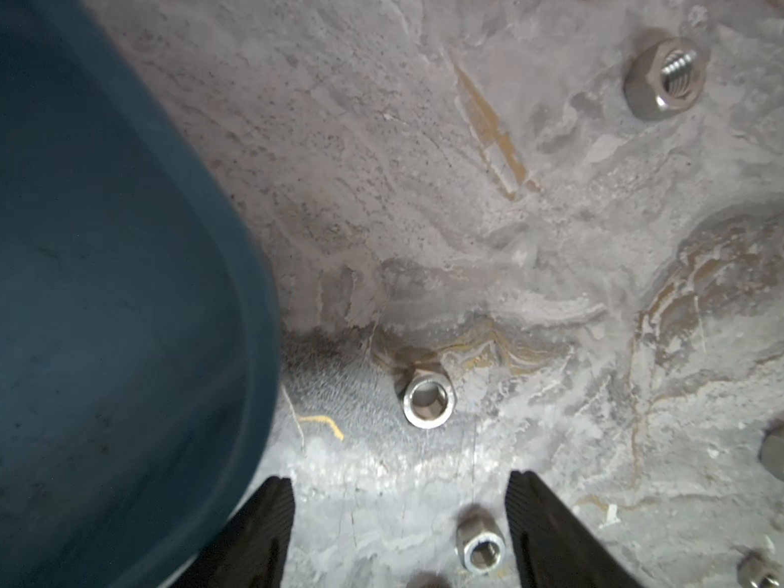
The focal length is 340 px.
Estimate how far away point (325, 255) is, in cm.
12.6
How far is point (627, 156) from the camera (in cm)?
13.9
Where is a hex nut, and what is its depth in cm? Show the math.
Position in the image: (665, 77)
Endpoints: (651, 46), (678, 113)
Apparent span = sqrt((678 - 651)^2 + (113 - 46)^2) = 72 px
Actual span: about 2.6 cm
Distance = focal length * actual span / apparent span = 340 * 2.6 / 72 = 12.3 cm
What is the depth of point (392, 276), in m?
0.13
